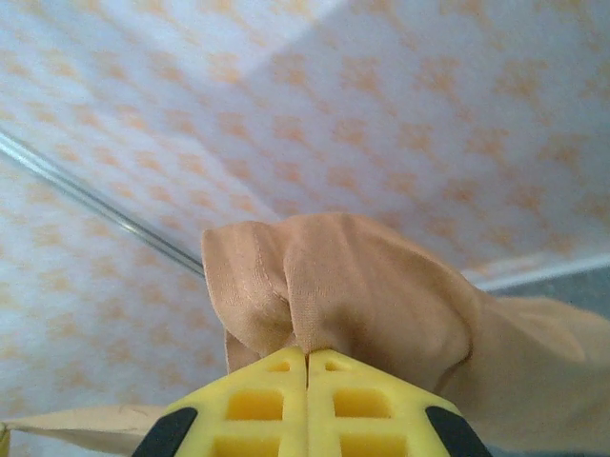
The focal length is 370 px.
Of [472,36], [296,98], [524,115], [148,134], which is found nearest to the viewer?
[472,36]

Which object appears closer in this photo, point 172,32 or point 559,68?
point 559,68

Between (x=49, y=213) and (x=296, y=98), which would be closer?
(x=296, y=98)

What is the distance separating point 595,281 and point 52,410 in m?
0.950

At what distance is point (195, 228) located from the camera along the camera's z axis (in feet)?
2.792

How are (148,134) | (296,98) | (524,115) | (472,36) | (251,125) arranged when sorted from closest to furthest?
(472,36) < (524,115) < (296,98) < (251,125) < (148,134)

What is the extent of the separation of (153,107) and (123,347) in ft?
1.675

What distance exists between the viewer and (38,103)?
658 mm

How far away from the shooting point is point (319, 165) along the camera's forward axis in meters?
0.609

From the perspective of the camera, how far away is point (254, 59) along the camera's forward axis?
493mm

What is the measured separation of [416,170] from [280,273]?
50.7 cm

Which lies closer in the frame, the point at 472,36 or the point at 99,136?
the point at 472,36

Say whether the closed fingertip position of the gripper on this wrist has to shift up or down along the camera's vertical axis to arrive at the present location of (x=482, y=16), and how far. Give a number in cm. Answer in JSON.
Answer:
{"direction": "up", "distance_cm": 25.6}

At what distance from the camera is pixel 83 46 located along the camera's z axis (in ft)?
1.783

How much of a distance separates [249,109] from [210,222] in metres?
0.333

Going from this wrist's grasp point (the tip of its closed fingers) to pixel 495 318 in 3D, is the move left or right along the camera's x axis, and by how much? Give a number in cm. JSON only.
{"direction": "right", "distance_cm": 6.1}

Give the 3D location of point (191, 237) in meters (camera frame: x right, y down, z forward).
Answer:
(-0.280, 0.029, 0.883)

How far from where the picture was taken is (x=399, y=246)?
0.122m

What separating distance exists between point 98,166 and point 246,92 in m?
0.410

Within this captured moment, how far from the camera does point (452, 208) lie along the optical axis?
2.004 ft

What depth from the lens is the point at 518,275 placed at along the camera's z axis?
66.6cm

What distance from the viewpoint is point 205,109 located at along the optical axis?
57.6cm

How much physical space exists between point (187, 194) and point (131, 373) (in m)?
0.398

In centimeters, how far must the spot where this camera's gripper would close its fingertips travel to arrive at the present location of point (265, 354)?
1.6

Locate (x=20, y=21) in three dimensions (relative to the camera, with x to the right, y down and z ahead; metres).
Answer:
(-0.419, -0.297, 0.538)

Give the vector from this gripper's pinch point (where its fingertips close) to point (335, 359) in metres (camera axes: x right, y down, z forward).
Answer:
(0.005, -0.005, -0.011)

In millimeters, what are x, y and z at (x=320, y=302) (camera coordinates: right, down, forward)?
(3, 20, 95)
